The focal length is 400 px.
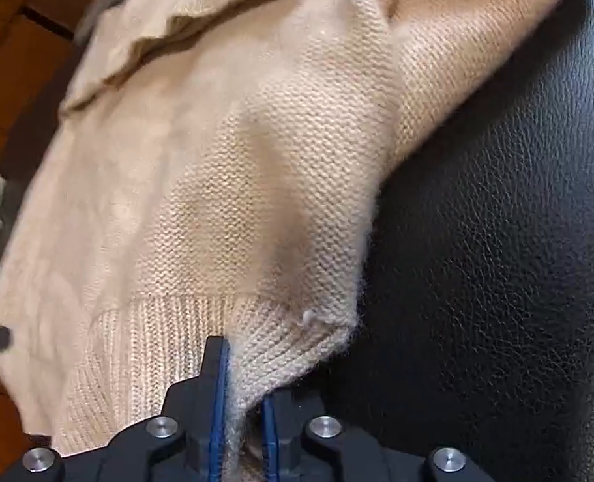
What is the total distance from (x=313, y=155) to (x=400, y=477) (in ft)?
0.237

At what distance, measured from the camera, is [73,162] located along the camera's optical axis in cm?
27.1

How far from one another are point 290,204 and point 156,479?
67 millimetres

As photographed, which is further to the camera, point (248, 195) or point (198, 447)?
point (248, 195)

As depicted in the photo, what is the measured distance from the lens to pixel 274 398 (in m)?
0.086

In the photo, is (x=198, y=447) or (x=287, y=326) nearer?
(x=198, y=447)

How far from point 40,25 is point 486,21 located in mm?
1521

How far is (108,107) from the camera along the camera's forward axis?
26.2 centimetres

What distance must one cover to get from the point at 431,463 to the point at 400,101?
0.273 ft

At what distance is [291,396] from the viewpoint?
89 millimetres

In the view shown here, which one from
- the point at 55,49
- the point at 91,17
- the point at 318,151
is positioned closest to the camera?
the point at 318,151

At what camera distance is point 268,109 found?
0.100 m

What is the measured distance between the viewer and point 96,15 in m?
0.754

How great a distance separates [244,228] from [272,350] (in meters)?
0.033

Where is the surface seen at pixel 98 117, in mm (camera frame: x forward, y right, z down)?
(268, -148, -95)

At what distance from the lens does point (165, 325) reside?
0.109m

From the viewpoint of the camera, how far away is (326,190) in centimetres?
9.2

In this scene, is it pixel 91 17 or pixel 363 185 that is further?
pixel 91 17

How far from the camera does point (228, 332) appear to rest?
10.3 cm

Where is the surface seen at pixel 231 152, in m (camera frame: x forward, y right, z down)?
(0.110, -0.018, -0.025)

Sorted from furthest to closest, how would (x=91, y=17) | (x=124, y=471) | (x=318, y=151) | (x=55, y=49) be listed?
(x=55, y=49) > (x=91, y=17) > (x=318, y=151) > (x=124, y=471)

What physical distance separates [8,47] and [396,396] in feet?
4.830

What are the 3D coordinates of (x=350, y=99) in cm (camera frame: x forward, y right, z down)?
(9.3, 1.4, -3.4)
